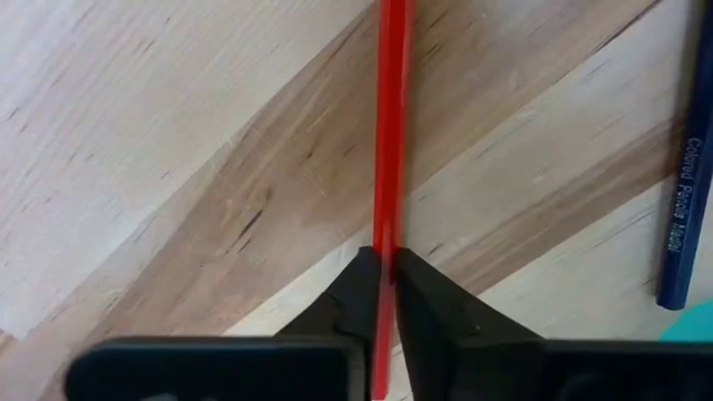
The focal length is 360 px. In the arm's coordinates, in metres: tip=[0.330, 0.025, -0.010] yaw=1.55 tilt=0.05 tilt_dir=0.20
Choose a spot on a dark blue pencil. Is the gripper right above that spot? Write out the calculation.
Dark blue pencil: at (681, 212)
Spot straight below the gripper: (391, 263)
Gap right in the image: about 0.082 m
Gap up in the image: about 0.018 m
Image right, in the arm's axes = (cos(yaw), sin(yaw)) = (cos(1.55), sin(1.55)) = (0.021, 1.000)
Image up, in the arm's axes = (-sin(yaw), cos(yaw)) = (-1.000, 0.021)
Move = gap right * image right + gap up * image up = 0.082 * (0.021, 1.000) + 0.018 * (-1.000, 0.021) = (-0.016, 0.082) m
New position = tip + move = (0.330, 0.025) + (-0.016, 0.082) = (0.314, 0.107) m
Length of the move = sqrt((-0.016)^2 + 0.082^2) = 0.084 m
Lined up (within 0.02 m)? 0.084 >= 0.02, so no
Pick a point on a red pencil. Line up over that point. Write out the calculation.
Red pencil: at (389, 133)
Spot straight below the gripper: (391, 263)
Gap right in the image: about -0.002 m
Gap up in the image: about 0.041 m
Image right, in the arm's axes = (cos(yaw), sin(yaw)) = (cos(1.55), sin(1.55)) = (0.021, 1.000)
Image up, in the arm's axes = (-sin(yaw), cos(yaw)) = (-1.000, 0.021)
Move = gap right * image right + gap up * image up = -0.002 * (0.021, 1.000) + 0.041 * (-1.000, 0.021) = (-0.041, -0.001) m
New position = tip + move = (0.330, 0.025) + (-0.041, -0.001) = (0.289, 0.024) m
Length of the move = sqrt((-0.041)^2 + (-0.001)^2) = 0.041 m
Lined up before moving (within 0.02 m)? 0.041 >= 0.02, so no
